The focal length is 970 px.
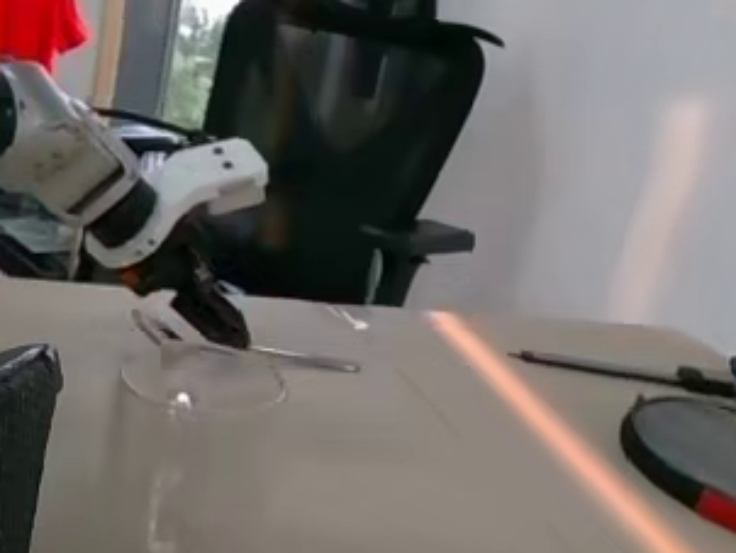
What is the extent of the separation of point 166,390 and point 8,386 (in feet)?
1.741

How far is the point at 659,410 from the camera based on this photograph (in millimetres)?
746

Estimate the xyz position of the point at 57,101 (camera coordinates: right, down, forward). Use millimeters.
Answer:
(-163, -92, 495)

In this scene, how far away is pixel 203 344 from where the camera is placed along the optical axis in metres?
0.686

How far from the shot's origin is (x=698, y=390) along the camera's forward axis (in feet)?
2.788

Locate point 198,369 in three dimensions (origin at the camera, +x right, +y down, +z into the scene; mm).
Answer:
(-117, 64, 656)

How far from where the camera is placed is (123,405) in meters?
0.569

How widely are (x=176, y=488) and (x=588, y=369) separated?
453 millimetres

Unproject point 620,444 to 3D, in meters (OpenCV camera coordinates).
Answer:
(0.185, 0.124, 0.715)

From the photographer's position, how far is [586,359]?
874mm

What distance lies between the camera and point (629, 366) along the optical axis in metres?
0.866

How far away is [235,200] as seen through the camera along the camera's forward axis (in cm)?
62.3

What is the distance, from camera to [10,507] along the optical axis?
83 mm

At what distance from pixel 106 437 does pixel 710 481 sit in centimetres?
38.7

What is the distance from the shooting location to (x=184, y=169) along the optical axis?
0.595m
